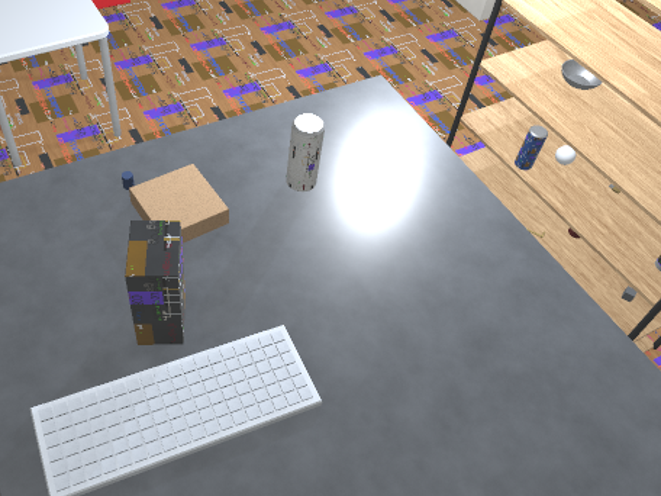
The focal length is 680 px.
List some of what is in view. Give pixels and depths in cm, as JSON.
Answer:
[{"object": "box", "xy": [181, 202], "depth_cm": 106.6}, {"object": "can", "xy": [305, 151], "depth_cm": 108.6}, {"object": "keyboard", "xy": [170, 412], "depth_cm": 86.2}]

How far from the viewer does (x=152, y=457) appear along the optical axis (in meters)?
0.82

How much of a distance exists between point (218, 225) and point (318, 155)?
199 millimetres

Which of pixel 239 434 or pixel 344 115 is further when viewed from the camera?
pixel 344 115

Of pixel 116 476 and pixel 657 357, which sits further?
pixel 657 357

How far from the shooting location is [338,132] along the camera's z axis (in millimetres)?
1271

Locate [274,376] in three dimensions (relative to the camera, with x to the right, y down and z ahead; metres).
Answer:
(-0.077, 0.175, 0.919)

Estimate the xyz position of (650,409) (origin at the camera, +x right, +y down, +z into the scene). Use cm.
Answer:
(44.5, 22.6, 98.1)

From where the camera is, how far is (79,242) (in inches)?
40.71

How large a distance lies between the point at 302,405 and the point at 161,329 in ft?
0.71

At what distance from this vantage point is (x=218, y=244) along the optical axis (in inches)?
42.04

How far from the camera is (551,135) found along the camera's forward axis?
2.17 metres

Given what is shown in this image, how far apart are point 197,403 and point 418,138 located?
67.2cm

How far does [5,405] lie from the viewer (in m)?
0.85

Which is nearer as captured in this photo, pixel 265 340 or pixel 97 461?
pixel 97 461

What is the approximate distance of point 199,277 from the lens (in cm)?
102.2

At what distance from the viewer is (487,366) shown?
0.99 metres

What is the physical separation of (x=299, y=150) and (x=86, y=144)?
1657 millimetres
